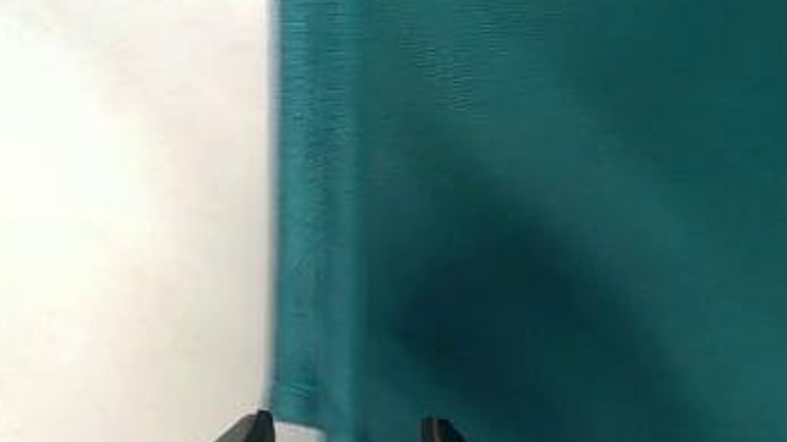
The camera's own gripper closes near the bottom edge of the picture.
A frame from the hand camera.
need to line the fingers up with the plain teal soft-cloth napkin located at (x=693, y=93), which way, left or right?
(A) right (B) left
(A)
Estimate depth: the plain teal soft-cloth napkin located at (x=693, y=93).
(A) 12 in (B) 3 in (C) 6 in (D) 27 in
(C)
